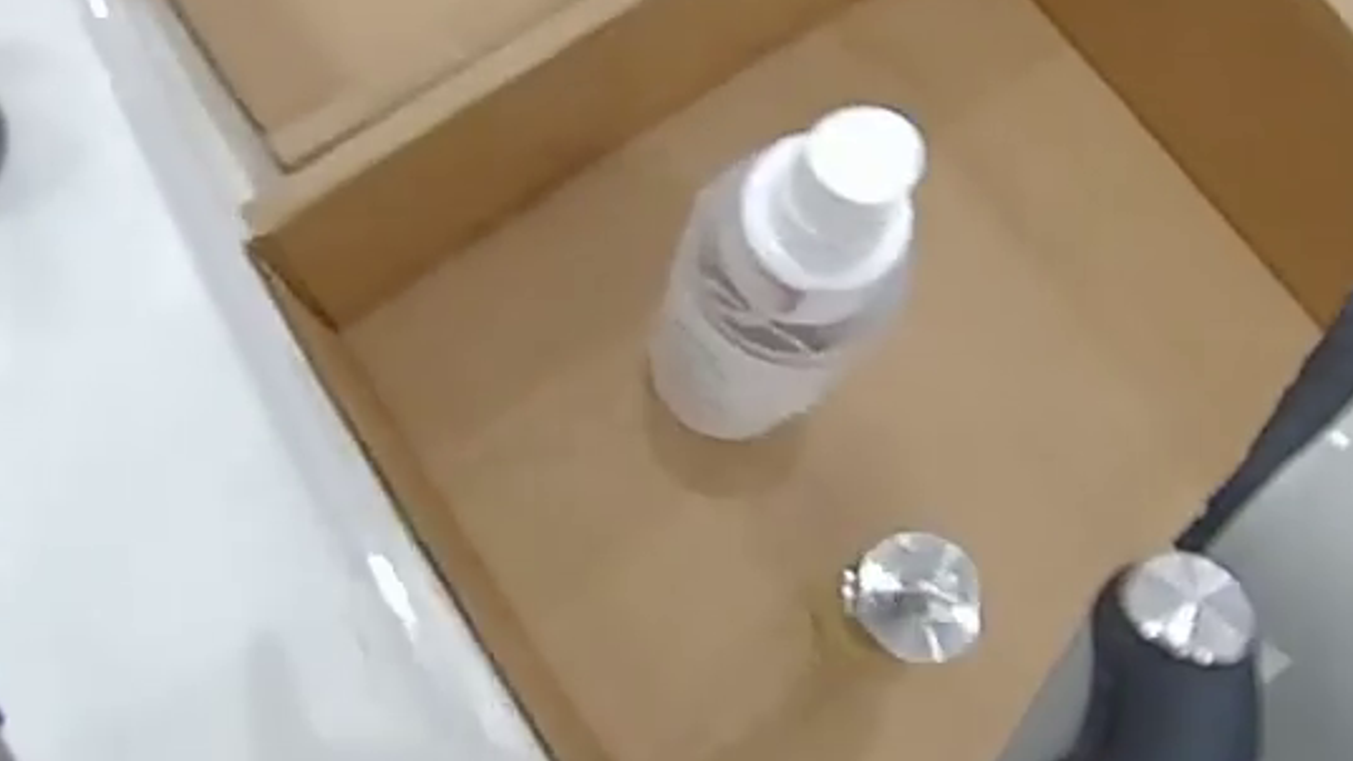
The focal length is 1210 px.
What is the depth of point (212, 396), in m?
0.298
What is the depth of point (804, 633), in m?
0.273
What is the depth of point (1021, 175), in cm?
30.3
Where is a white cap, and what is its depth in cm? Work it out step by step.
Pixel: (855, 175)
Edges: (791, 164), (903, 215)
Span in the image = sqrt((903 - 791)**2 + (215 - 164)**2) = 123 px
Real span ~ 1.7 cm
Depth = focal length * real span / span in the image = 1210 * 1.7 / 123 = 16.7 cm
